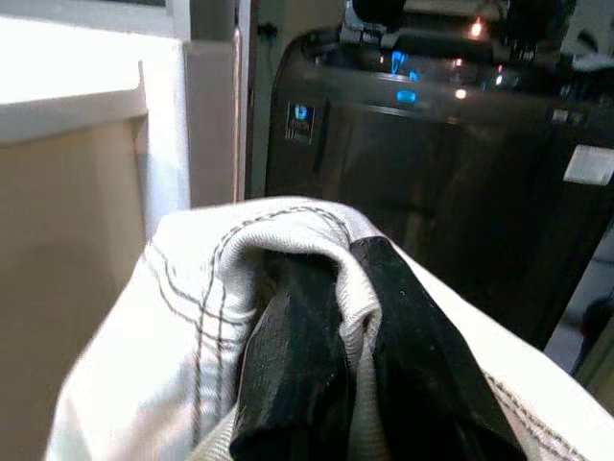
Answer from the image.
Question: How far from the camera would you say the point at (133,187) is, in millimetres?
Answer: Roughly 465 mm.

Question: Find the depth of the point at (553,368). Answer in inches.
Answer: Roughly 3.7 in.

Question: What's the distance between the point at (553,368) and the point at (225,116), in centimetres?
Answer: Roughly 46.5 cm.

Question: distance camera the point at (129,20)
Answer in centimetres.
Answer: Roughly 42.7 cm.

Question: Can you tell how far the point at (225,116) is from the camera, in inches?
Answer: Roughly 19.4 in.

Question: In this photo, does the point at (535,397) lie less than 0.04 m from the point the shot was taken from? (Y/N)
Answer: N.

